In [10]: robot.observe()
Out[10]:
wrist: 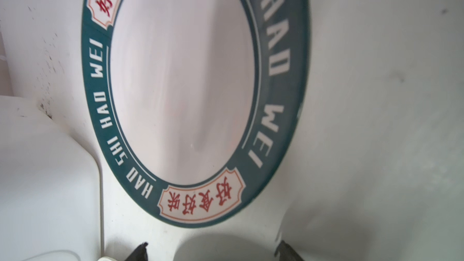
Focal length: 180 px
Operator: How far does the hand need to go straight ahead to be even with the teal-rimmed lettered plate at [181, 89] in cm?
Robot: Looks like 6.0 cm.
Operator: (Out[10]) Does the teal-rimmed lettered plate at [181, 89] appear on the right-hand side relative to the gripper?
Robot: no
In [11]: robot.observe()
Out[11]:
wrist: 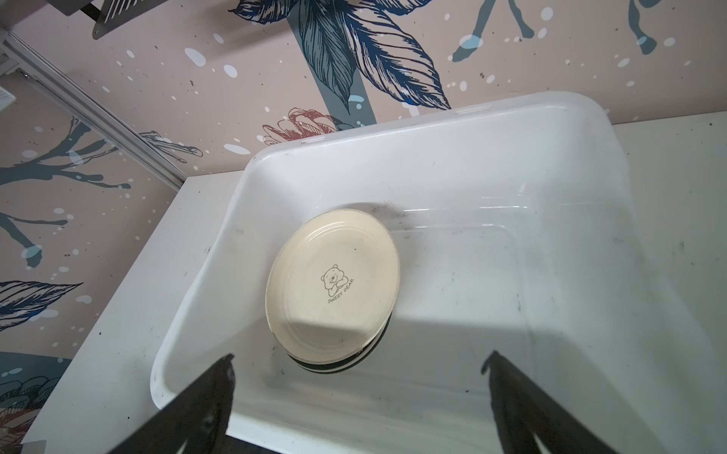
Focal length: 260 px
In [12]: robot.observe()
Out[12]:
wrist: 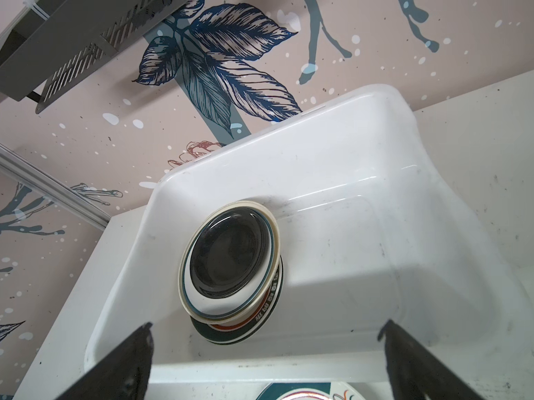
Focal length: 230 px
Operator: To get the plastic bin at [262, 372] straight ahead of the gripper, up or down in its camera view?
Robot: It's down.
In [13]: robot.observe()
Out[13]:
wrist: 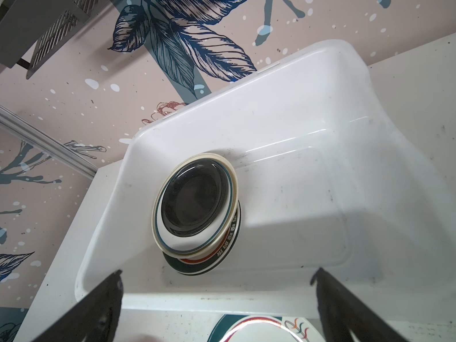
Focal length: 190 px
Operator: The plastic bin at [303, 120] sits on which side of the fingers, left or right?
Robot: Should be right.
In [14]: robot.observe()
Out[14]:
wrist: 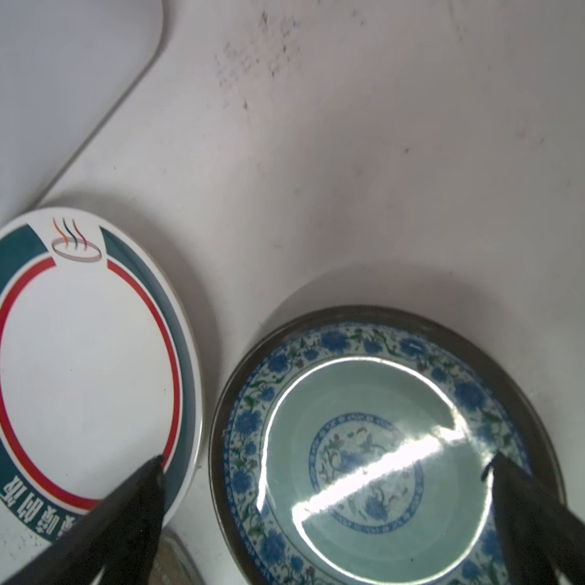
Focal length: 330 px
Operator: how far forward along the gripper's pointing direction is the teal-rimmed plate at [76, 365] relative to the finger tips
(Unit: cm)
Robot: That'd be 9.4 cm.
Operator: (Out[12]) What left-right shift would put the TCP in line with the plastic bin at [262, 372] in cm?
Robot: For the plastic bin at [262, 372]: 0.4 cm left.
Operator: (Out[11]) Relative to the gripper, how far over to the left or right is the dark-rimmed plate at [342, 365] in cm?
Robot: 2.2 cm left, more or less.
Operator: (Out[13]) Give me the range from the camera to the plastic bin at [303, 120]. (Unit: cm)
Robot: Approximately 36.5 cm.
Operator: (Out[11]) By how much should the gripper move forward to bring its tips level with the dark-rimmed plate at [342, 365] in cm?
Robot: 14.0 cm more.
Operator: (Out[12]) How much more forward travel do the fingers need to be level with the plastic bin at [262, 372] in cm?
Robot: 4.3 cm.
